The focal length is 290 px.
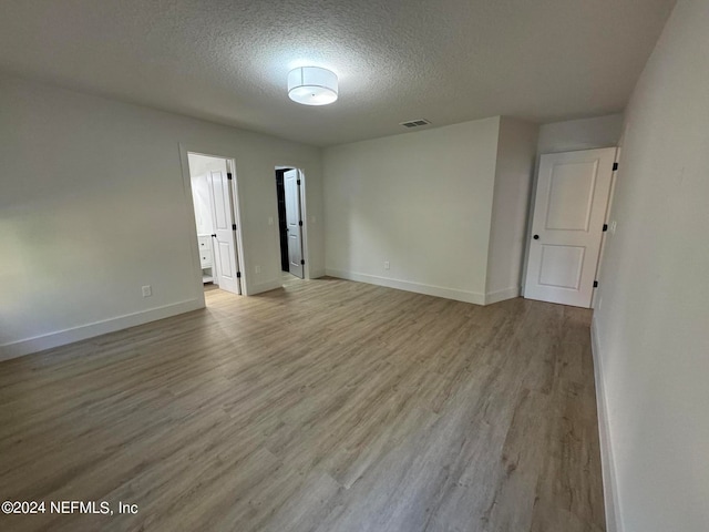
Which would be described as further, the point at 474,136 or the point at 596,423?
the point at 474,136

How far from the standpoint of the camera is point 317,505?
4.35 ft

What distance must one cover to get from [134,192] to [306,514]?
3.51m

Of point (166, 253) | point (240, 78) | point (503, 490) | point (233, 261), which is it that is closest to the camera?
point (503, 490)

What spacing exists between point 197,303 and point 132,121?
2216 mm

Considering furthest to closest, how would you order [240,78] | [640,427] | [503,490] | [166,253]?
[166,253] → [240,78] → [503,490] → [640,427]

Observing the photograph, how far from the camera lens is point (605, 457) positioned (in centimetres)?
153

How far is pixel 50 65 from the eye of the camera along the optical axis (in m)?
2.21

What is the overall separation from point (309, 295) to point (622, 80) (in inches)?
165

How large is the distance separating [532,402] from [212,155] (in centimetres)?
432

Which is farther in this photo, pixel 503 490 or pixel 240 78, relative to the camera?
pixel 240 78

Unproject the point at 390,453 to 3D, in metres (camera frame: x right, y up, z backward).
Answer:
(0.20, -1.05, -1.60)

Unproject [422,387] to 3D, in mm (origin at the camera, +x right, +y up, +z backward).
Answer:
(521, -928, -2186)

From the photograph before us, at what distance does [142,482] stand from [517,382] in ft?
8.14

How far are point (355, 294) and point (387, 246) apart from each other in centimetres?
98

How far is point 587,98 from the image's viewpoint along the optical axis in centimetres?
289

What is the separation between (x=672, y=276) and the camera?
1.04 meters

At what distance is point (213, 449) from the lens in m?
1.64

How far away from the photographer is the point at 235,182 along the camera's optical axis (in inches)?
161

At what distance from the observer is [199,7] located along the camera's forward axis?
159cm

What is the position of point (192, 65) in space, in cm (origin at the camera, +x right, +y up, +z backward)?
(-126, 155, -222)

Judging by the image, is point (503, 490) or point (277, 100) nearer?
point (503, 490)

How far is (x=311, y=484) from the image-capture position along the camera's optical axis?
56.2 inches
